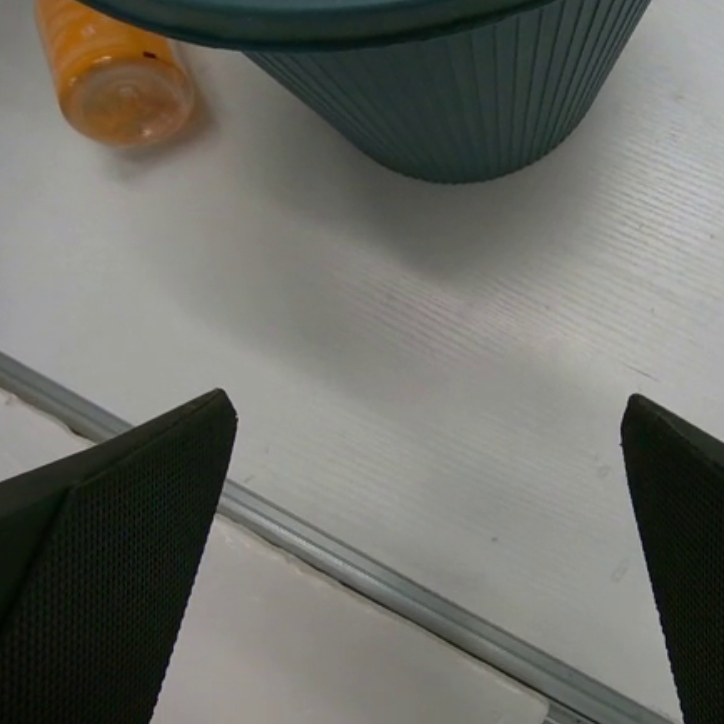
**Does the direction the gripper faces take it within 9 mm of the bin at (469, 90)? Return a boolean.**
false

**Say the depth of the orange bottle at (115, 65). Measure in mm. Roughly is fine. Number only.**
315

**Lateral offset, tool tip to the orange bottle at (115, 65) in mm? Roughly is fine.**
159 left

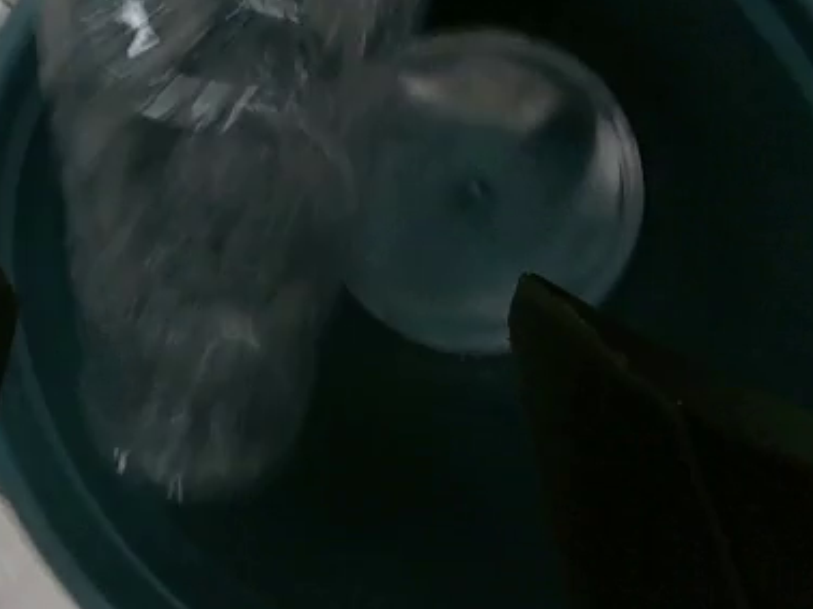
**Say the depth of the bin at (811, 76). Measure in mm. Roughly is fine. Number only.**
175

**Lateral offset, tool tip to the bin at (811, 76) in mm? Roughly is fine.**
114 right

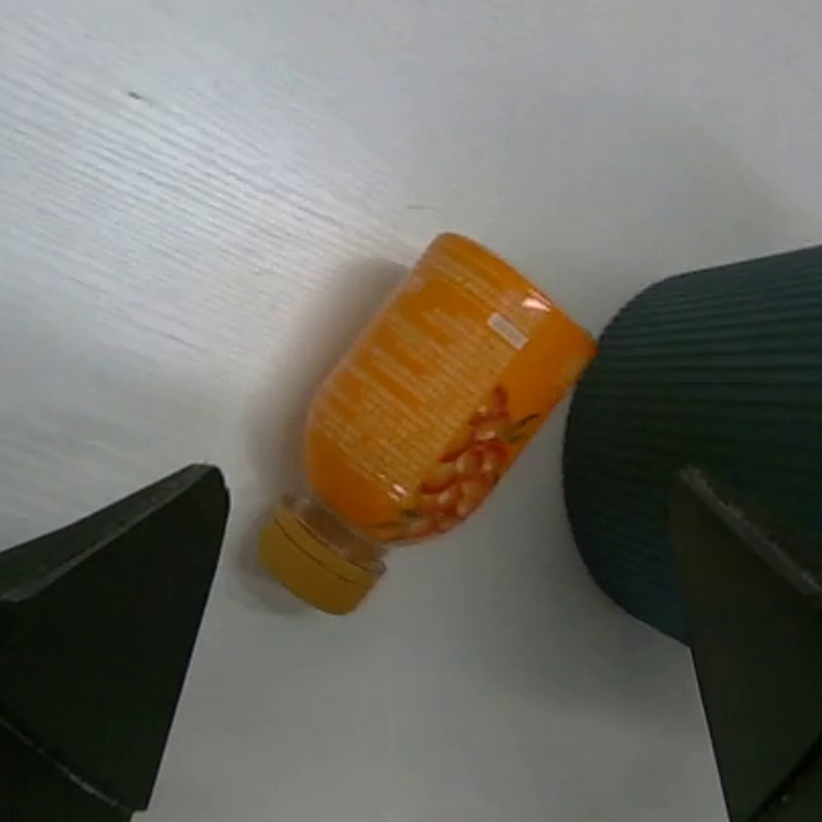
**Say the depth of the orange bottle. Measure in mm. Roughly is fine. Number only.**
223

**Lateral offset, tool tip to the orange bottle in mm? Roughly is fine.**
6 left

